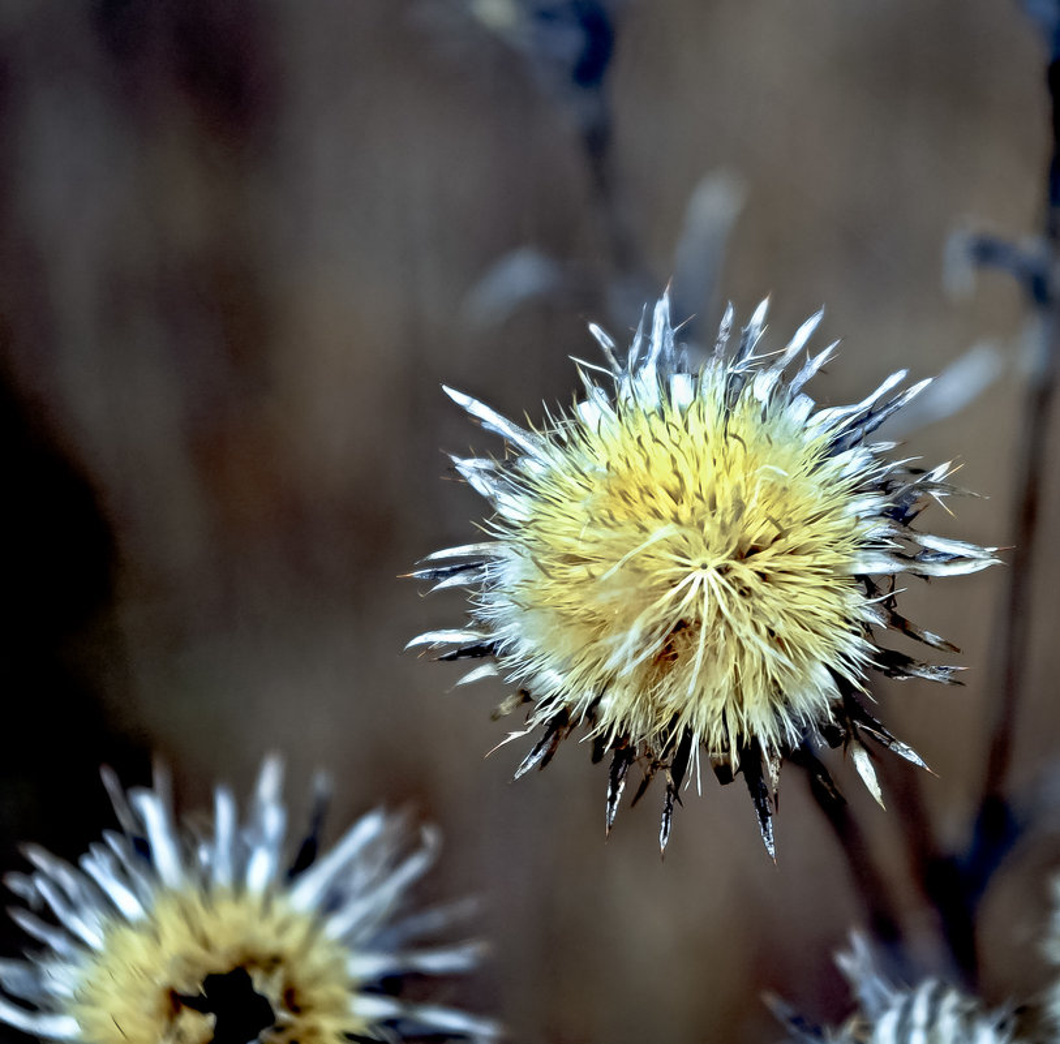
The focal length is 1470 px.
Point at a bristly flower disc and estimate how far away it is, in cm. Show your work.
Location: (700, 562)
Edges: (415, 574), (990, 550)
Span in pixels = √((990 − 415)² + (574 − 550)²) = 576 px
Actual span ≈ 3.0 cm
Depth = focal length × actual span ÷ span in pixels = 1470 × 3.0 ÷ 576 = 7.7 cm
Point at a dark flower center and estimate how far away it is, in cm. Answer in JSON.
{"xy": [232, 1006], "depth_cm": 8.4}
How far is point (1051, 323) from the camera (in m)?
0.10
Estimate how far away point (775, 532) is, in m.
0.08
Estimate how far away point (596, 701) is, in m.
0.08
